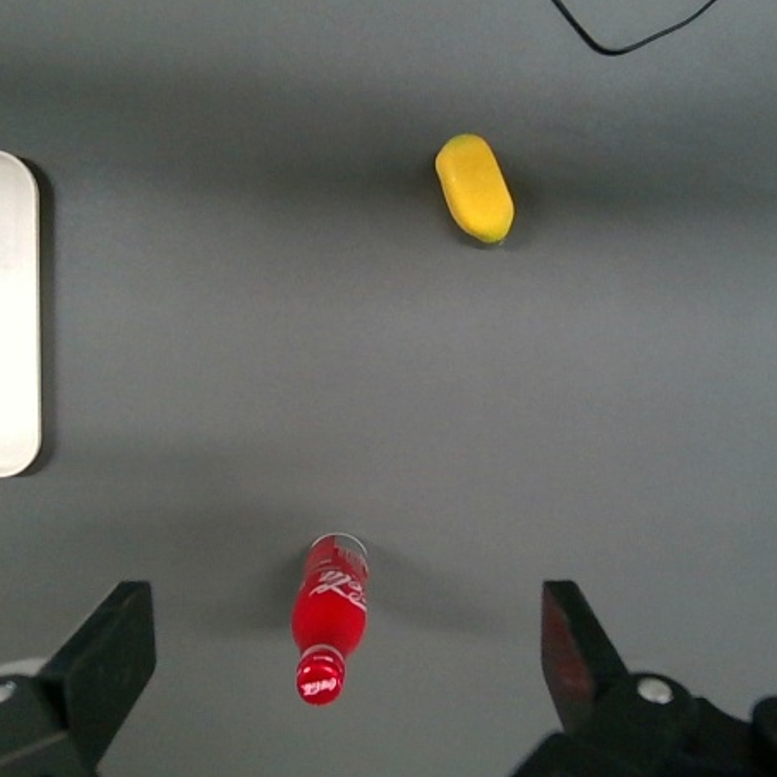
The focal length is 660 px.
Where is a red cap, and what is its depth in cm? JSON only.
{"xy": [323, 669], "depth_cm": 39.6}
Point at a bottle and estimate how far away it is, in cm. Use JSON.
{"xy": [330, 609], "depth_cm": 45.0}
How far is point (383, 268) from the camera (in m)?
0.55
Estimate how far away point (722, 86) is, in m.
0.54
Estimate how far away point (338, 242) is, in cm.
54.6
